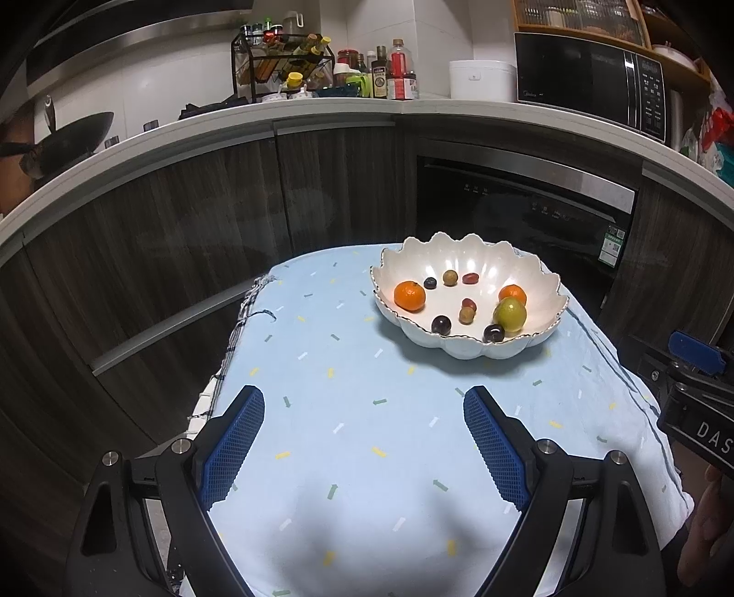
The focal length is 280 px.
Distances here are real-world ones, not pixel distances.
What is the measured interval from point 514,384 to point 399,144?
71.6 centimetres

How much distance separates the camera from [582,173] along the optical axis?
389mm

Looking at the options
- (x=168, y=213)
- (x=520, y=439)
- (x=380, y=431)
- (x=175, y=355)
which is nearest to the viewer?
(x=520, y=439)

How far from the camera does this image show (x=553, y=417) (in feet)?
0.803

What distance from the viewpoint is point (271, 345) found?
37.0 centimetres

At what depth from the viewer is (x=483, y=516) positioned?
0.578ft

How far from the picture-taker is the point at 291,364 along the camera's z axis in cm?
34.1

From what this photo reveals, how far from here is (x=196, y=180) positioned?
43.2 centimetres

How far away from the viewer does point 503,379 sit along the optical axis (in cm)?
30.1

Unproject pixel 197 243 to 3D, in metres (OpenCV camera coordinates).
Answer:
(-0.341, -0.141, 0.493)

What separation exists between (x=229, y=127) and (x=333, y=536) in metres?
0.629

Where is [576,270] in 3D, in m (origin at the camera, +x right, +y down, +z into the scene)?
(0.488, -0.094, 0.505)

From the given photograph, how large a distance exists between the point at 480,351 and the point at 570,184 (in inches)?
18.01

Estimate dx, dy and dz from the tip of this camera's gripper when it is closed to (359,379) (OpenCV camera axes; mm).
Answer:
(-4, 43, 189)

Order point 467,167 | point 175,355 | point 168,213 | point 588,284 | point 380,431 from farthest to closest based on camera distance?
point 467,167 → point 175,355 → point 588,284 → point 168,213 → point 380,431

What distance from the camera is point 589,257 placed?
0.462 meters

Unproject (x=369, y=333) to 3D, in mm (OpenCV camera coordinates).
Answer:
(9, 30, 383)

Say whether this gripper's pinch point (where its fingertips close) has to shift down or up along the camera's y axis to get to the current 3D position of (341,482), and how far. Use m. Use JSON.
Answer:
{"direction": "down", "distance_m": 0.118}

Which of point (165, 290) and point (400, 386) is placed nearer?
point (400, 386)

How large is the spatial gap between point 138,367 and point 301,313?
1.479 feet

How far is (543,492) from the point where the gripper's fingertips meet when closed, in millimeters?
93

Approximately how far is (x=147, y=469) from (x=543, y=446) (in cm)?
12.3

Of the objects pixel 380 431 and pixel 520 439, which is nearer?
pixel 520 439

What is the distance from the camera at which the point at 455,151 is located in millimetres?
613

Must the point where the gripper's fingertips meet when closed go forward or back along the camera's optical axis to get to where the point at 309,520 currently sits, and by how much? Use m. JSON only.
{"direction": "forward", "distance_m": 0.058}

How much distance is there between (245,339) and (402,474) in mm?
275

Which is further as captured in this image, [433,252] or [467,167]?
[467,167]
